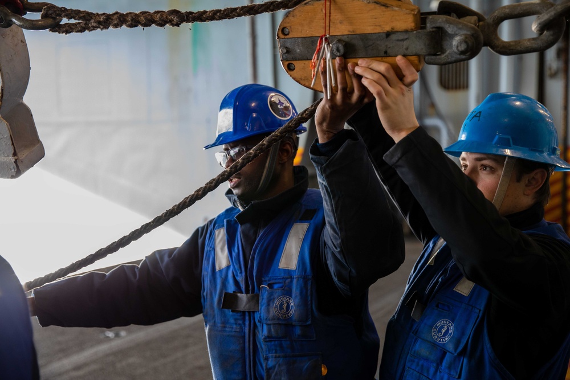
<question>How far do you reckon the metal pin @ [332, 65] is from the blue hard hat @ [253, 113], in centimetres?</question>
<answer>Approx. 84.5 cm</answer>
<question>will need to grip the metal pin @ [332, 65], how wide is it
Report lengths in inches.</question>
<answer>Approx. 0.4 in</answer>
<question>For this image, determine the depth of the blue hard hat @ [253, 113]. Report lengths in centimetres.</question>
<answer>Approx. 273.9 cm</answer>
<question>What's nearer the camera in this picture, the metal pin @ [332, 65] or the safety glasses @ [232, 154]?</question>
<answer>The metal pin</answer>
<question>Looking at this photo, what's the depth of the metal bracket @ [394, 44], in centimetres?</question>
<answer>Approx. 187.5 cm</answer>
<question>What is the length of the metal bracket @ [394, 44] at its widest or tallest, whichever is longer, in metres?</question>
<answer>Approx. 0.424 m</answer>
